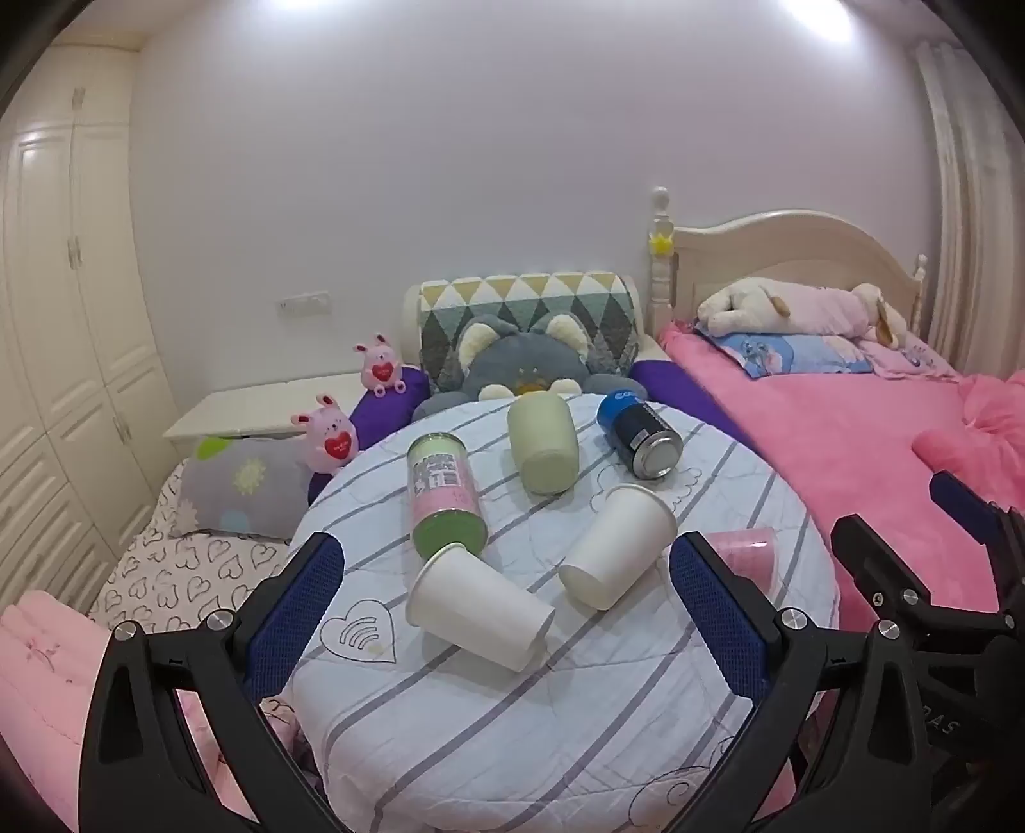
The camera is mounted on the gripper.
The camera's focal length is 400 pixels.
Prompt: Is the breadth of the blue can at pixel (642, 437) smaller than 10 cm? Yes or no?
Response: yes

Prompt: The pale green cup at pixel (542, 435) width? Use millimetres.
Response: about 70 mm

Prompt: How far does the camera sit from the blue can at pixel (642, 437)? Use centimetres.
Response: about 40 cm

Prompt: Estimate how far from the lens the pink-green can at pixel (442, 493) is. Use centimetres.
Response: about 33 cm

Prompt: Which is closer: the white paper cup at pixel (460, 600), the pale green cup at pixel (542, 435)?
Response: the white paper cup

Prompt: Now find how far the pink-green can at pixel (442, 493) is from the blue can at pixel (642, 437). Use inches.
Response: about 8 in

